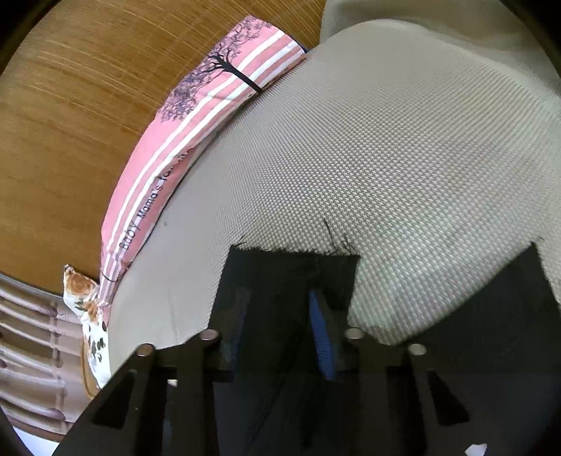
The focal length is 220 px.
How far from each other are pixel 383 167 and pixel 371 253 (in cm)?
5.3

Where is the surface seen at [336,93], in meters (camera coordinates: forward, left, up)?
(0.159, -0.051, 0.132)

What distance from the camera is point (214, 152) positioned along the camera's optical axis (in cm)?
27.7

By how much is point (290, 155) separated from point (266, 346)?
0.486ft

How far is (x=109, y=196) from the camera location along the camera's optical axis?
1.530 feet

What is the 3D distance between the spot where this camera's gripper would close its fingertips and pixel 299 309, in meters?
0.012

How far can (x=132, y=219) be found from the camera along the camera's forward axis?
328 mm

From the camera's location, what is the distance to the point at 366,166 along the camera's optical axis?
12.4 cm

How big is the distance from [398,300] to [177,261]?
0.251m

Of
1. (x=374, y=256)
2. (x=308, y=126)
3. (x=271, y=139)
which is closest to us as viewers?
(x=374, y=256)

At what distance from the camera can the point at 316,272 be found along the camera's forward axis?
0.127 metres

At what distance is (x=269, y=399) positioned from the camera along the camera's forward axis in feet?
0.380

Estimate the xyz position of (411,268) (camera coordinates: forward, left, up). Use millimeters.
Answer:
(93, -64, -15)

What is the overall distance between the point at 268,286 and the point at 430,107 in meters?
0.170

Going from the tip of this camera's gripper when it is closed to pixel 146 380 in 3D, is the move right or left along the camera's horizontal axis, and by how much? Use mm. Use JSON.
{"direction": "left", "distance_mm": 45}

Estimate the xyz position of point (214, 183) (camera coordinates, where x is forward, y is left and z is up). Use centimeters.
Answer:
(24.6, 7.9, 6.7)

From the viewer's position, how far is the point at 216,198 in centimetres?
23.1

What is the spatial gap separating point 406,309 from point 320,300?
0.044m

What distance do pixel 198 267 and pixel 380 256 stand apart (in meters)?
0.178

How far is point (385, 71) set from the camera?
0.129 metres

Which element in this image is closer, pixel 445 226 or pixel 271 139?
pixel 445 226

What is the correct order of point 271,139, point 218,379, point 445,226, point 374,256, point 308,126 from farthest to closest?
point 271,139, point 308,126, point 374,256, point 445,226, point 218,379

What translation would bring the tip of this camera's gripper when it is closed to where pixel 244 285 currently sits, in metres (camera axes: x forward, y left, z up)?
(0.034, 0.029, 0.001)

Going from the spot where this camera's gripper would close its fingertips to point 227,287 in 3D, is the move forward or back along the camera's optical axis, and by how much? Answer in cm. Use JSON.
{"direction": "forward", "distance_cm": 4.6}

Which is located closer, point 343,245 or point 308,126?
point 343,245

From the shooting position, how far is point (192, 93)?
9.04 inches

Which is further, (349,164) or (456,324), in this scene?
(349,164)
